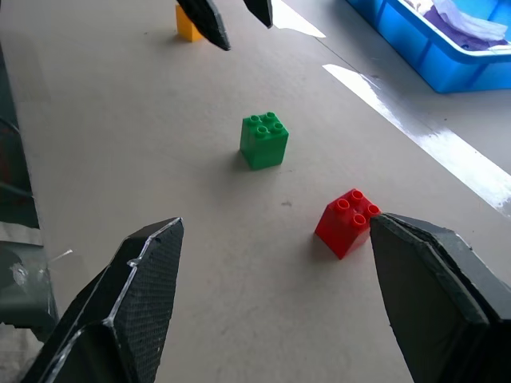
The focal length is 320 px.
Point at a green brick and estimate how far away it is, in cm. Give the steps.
Location: (265, 135)
Edges: (258, 115), (270, 166)
Size in the image = sqrt((270 - 258)^2 + (166 - 115)^2) = 52 px
Physical size: about 4.4 cm
Depth = focal length * physical size / size in the image = 320 * 4.4 / 52 = 27.1 cm
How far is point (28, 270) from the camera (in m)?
0.333
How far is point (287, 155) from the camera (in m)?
0.287
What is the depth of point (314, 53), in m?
0.408
